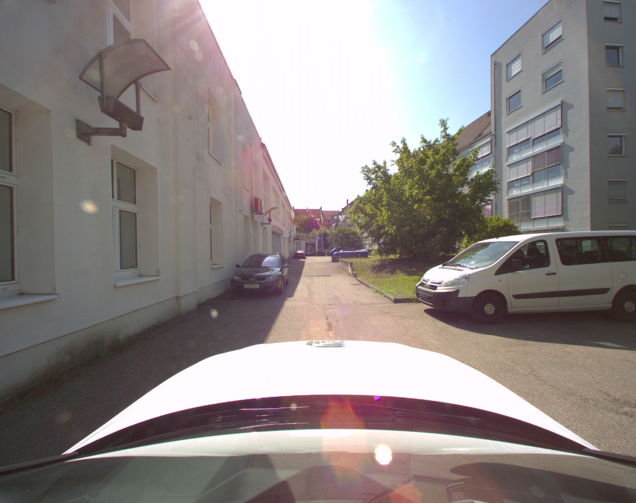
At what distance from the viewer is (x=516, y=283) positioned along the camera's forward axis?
494 cm

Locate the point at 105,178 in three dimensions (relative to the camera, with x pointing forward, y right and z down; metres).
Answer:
(3.73, -3.40, -1.11)

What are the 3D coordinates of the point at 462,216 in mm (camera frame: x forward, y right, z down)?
(12984, 7631, -1802)

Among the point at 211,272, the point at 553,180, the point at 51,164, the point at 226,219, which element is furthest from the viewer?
the point at 553,180

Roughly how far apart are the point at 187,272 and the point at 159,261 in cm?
101

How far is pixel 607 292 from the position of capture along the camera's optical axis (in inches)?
198

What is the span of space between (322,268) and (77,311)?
1657 cm

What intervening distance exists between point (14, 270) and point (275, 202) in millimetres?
22260

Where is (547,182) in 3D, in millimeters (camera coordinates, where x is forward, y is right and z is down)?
(18811, 17808, -5259)

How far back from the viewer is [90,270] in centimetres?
345

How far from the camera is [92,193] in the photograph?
3.49 metres

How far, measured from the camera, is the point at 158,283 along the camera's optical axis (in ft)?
16.3

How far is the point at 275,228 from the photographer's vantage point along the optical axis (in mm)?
20743

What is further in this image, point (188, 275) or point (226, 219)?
point (226, 219)

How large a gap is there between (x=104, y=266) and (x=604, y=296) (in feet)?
31.0

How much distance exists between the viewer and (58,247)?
2998 mm

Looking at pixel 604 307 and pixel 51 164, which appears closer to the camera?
pixel 51 164

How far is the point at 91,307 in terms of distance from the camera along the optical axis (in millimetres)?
3446

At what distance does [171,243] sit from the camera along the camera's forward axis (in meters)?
5.47

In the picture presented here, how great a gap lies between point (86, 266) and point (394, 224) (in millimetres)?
14209

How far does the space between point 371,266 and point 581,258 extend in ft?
30.6

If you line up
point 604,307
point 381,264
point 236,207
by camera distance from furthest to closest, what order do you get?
point 381,264
point 236,207
point 604,307
